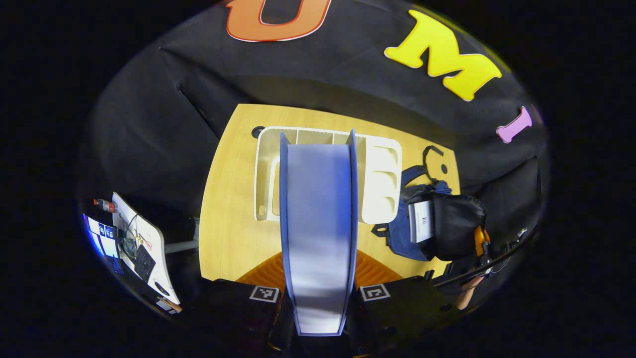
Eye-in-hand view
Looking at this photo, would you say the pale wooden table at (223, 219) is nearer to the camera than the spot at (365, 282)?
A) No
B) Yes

A) No

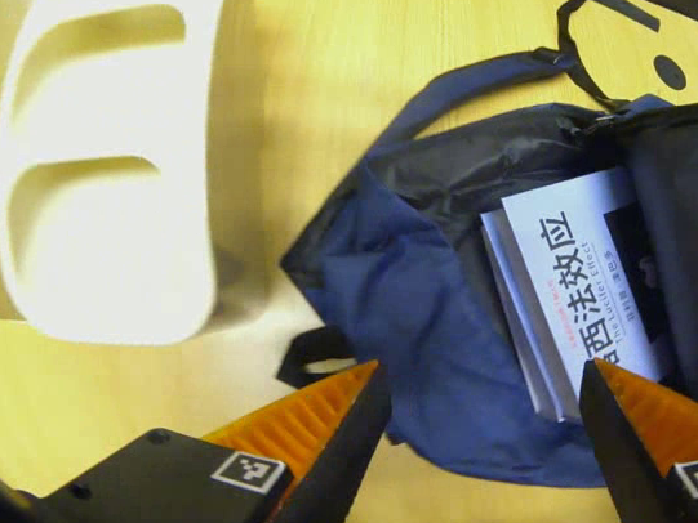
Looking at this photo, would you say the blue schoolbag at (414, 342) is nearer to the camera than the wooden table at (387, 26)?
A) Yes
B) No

A) Yes

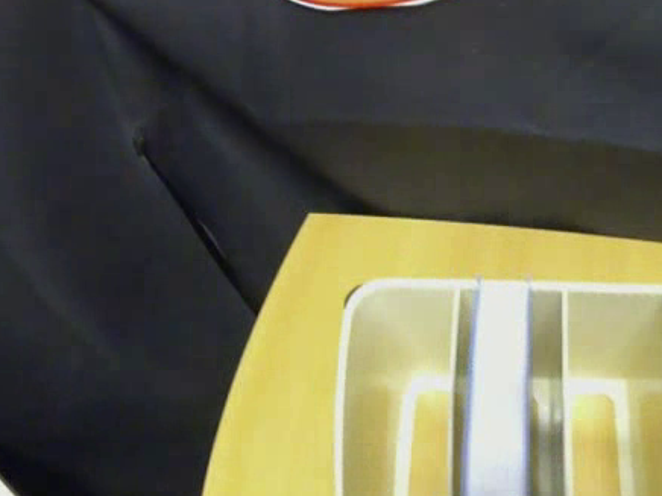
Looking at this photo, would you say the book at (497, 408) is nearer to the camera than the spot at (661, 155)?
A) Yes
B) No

A) Yes

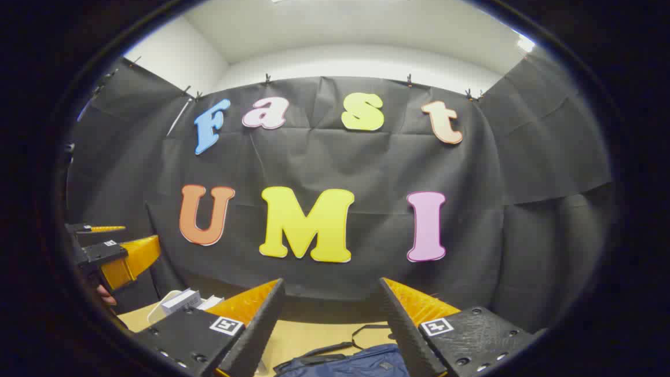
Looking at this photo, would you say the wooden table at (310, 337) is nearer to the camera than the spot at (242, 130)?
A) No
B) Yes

B) Yes

